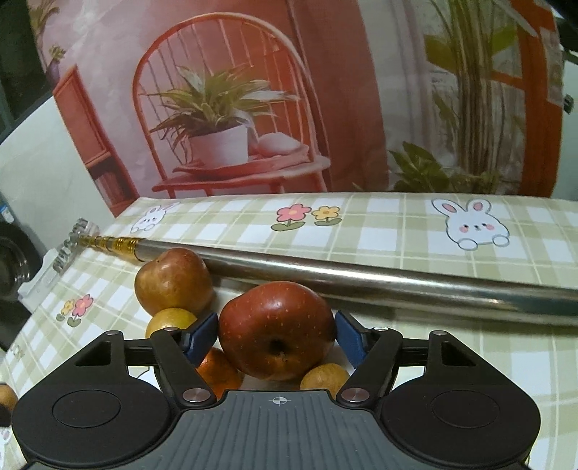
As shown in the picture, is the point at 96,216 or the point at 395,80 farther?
the point at 96,216

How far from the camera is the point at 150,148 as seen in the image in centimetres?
59.9

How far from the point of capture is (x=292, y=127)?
19.05 inches

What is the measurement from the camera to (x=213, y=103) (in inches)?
19.07

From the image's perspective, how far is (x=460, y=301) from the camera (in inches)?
5.90

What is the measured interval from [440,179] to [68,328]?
67.6 cm

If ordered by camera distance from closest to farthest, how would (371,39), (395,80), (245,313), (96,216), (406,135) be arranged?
1. (245,313)
2. (371,39)
3. (395,80)
4. (406,135)
5. (96,216)

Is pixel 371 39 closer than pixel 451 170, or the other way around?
pixel 371 39

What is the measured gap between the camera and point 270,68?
0.407 meters

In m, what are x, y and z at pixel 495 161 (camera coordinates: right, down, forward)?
(0.414, -0.173, 0.372)

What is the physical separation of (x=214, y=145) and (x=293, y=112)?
0.197 meters

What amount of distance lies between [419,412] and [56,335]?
41.7cm

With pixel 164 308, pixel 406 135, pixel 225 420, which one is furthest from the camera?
pixel 406 135

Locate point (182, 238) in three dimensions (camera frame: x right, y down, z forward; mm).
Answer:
(-132, -20, 354)

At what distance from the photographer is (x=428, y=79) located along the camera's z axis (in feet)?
1.102

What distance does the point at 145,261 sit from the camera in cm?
32.4

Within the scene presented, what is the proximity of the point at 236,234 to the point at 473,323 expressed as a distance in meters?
0.267

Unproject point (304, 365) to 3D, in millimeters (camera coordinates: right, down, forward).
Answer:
(13, 57, 129)

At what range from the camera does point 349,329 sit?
0.368ft

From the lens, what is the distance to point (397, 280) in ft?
0.572

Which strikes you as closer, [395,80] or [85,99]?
[395,80]

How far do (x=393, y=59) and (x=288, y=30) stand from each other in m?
0.184

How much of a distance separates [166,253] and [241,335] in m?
0.137
